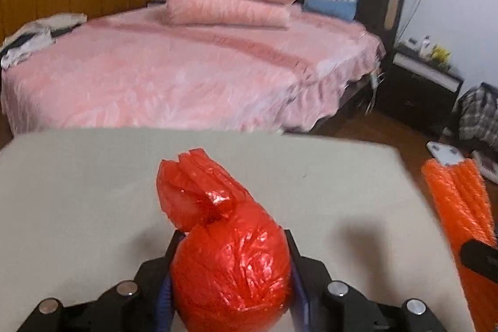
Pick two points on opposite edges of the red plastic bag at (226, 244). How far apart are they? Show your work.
Physical size ≈ 4.1 cm
Edges: (176, 252), (284, 236)
Size in pixels = √((284 − 176)² + (252 − 236)²) = 109 px
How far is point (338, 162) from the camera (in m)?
0.316
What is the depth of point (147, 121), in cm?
45.8
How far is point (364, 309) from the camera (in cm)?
6.2
